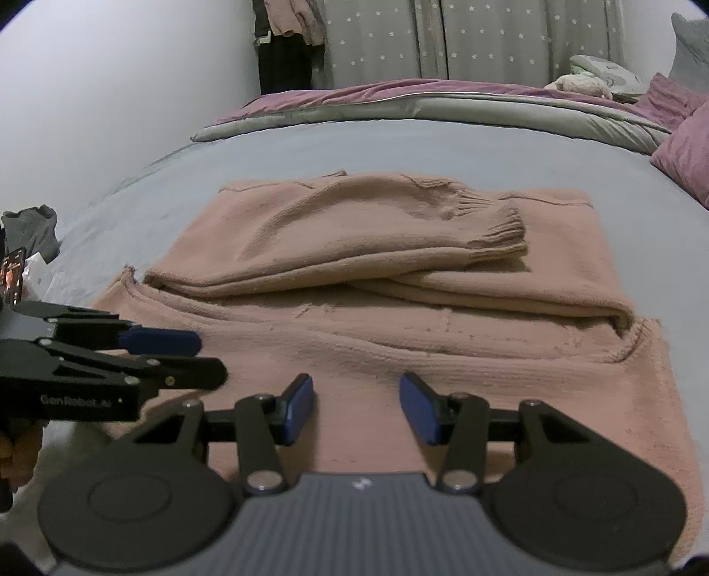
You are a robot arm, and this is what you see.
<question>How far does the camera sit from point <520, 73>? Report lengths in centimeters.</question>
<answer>Around 155.0 cm.</answer>
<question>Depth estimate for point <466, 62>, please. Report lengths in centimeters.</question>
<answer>Close to 164.5 cm.</answer>
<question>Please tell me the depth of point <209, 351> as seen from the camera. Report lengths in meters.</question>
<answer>Roughly 0.204 m from the viewpoint.</answer>
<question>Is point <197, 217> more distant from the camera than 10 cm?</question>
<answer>Yes.</answer>
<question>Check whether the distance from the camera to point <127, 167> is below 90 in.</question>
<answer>Yes.</answer>
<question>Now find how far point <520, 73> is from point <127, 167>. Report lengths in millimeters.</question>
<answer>approx 2485 mm</answer>
